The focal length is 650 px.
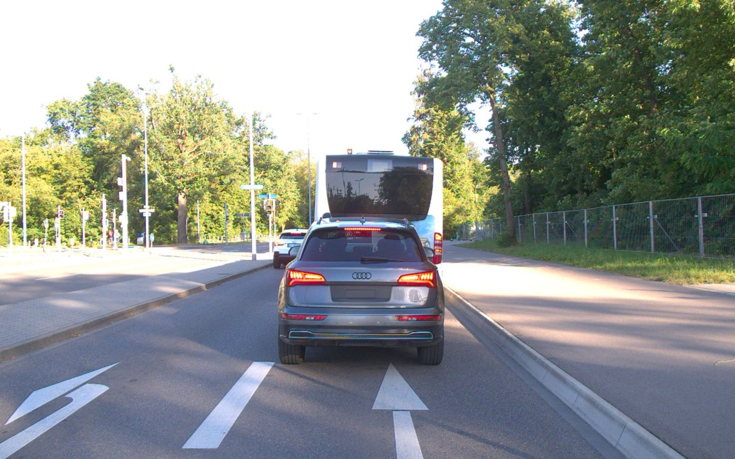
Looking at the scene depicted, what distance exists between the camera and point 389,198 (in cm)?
1255

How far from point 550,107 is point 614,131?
1110cm

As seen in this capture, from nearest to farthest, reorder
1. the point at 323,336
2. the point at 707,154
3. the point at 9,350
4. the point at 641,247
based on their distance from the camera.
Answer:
the point at 323,336 < the point at 9,350 < the point at 707,154 < the point at 641,247

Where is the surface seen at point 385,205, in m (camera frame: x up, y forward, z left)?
(0.44, 12.57, -0.34)

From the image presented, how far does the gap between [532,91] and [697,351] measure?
38488 mm

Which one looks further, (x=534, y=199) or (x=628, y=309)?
(x=534, y=199)

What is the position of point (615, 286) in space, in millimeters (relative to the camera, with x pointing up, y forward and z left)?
(-1194, 14150, -5404)

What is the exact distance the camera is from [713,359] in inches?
259

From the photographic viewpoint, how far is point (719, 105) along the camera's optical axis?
70.1ft

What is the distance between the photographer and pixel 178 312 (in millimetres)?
12158

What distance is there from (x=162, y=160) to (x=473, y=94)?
39.8m

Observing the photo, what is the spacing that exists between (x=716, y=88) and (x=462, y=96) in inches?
733

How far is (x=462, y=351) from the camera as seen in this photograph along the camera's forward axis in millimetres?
8252

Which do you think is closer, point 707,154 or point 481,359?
point 481,359

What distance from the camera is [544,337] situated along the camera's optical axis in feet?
26.7

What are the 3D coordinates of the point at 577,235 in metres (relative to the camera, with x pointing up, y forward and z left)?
(-0.29, 34.18, -11.07)

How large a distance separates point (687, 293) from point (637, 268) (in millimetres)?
5716

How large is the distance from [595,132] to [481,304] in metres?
20.6

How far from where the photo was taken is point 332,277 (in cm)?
681

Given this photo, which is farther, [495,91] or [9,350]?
[495,91]

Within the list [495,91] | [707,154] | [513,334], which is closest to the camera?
[513,334]

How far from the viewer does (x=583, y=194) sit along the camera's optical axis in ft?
112

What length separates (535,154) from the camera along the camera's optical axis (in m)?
47.6
